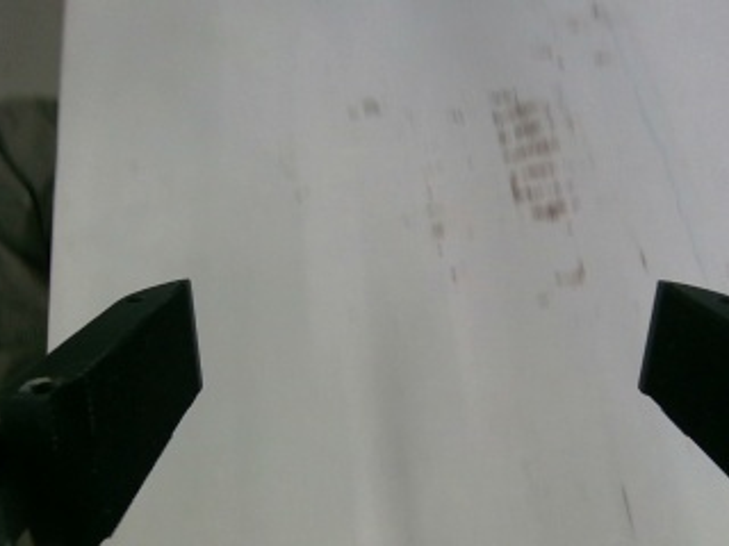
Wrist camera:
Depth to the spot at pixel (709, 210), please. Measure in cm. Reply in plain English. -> Somewhere near 23.1 cm.
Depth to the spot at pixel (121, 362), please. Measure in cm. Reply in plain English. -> Somewhere near 7.2 cm.
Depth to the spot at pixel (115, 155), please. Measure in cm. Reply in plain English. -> Somewhere near 25.4 cm.
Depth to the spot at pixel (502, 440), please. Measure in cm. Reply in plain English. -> Somewhere near 20.5 cm.
